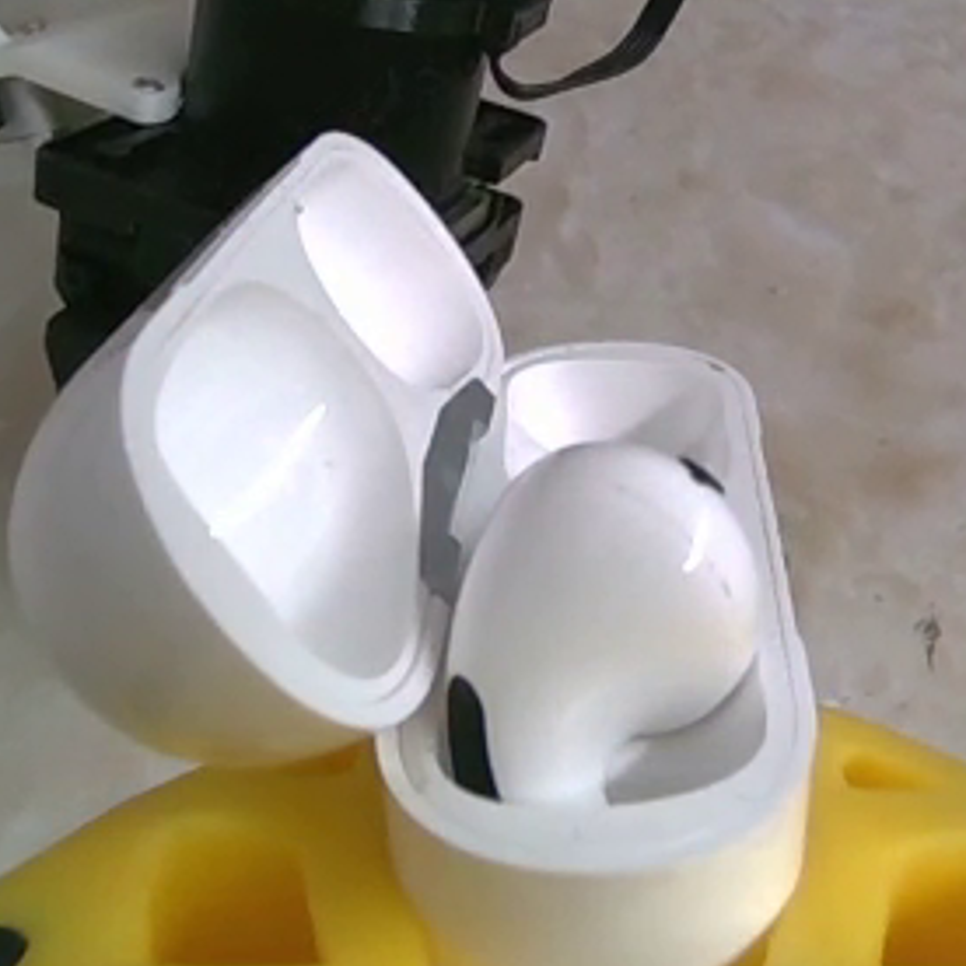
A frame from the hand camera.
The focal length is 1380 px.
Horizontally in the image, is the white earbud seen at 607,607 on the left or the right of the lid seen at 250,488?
Right.
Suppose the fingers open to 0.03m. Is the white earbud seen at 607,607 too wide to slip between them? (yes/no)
No.
